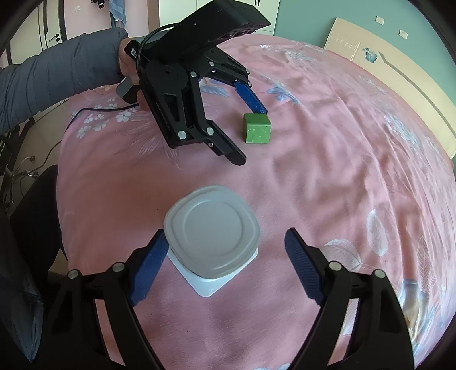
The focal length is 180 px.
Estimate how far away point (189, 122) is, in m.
0.138
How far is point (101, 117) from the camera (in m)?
0.217
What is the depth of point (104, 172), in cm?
16.1
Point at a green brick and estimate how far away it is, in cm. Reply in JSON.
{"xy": [257, 123], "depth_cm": 19.3}
